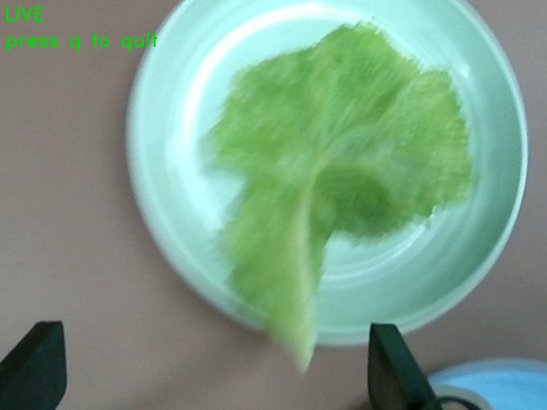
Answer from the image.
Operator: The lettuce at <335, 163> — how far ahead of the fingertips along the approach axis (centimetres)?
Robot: 9.6
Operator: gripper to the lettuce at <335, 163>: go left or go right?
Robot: right
